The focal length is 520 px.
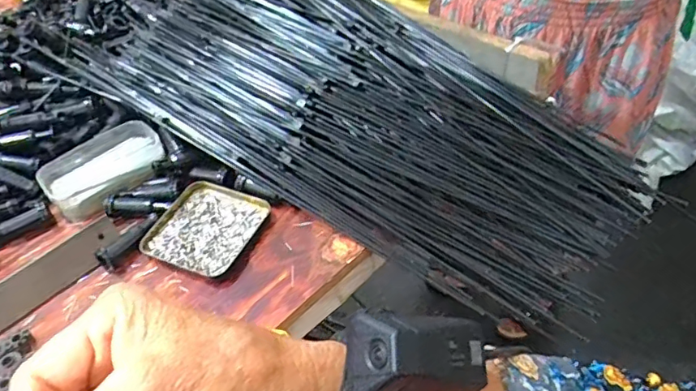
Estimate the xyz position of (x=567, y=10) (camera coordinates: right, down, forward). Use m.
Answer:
(0.250, -0.210, 0.594)

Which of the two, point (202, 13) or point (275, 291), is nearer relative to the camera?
point (275, 291)

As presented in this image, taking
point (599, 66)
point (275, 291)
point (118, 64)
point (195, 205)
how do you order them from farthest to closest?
point (599, 66) → point (118, 64) → point (195, 205) → point (275, 291)

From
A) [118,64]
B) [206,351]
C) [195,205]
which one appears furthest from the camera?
[118,64]

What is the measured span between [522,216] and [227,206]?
28.1cm

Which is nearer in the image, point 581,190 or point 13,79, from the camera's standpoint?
point 581,190

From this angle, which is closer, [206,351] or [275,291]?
[206,351]

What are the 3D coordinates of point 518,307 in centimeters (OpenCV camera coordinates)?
(14.4, 9.5, 43.9)

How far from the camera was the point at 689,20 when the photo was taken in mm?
1176

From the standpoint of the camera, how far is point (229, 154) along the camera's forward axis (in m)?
0.53

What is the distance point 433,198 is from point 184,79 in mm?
293

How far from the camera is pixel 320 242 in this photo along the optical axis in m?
0.49

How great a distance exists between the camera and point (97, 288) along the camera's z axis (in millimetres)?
471

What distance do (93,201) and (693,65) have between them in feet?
4.07

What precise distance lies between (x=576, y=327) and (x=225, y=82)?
0.41 m

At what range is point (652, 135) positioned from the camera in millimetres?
1335

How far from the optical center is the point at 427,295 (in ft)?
1.53

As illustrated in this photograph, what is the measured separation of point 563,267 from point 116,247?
0.40 m

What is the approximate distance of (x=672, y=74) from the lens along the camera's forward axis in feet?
3.87

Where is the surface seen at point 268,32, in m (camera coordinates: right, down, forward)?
(-0.087, -0.178, 0.570)

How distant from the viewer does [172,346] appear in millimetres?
202

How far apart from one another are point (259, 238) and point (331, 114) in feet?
0.47

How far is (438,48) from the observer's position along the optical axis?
1.794ft
